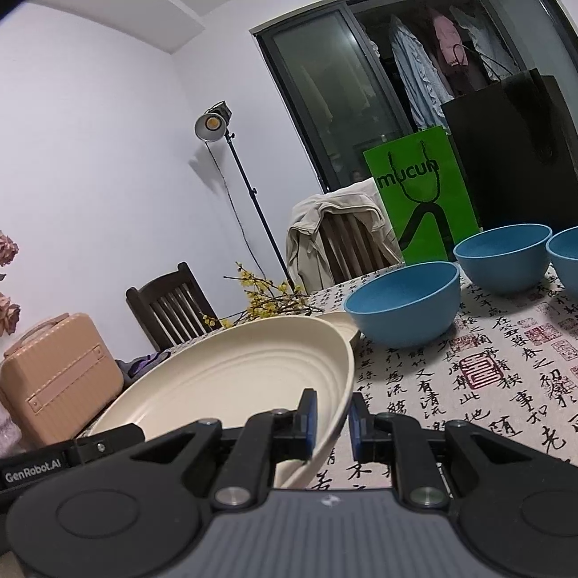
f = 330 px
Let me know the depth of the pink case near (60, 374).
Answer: About 55.1 cm.
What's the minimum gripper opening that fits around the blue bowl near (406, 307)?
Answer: About 12.6 cm.
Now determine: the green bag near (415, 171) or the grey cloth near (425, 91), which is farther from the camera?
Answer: The grey cloth lies farther out.
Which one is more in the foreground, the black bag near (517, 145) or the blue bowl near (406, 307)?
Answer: Closer: the blue bowl
